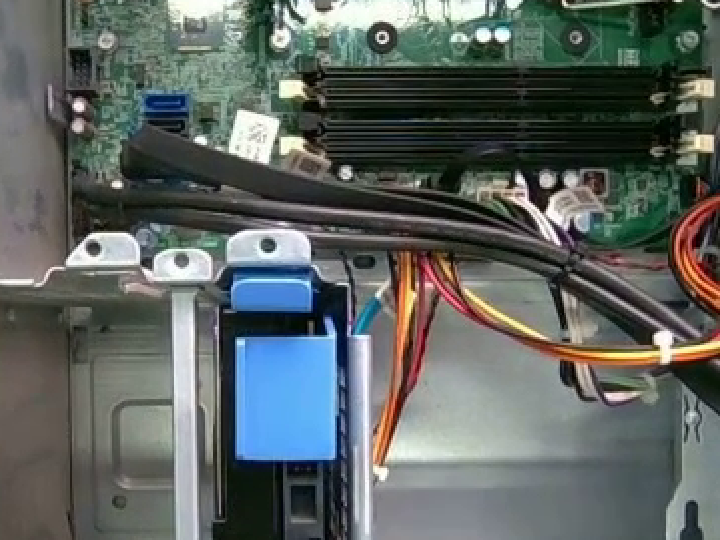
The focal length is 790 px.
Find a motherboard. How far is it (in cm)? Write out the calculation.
Position in the image: (358, 24)
Edge pixels: (68, 55), (703, 55)
Apparent span = 703 - 68 = 635 px
True span: about 24.2 cm
Distance = focal length * true span / apparent span = 790 * 24.2 / 635 = 30.1 cm
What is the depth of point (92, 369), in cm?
31.8
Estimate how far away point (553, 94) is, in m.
0.297
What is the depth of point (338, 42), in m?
0.301
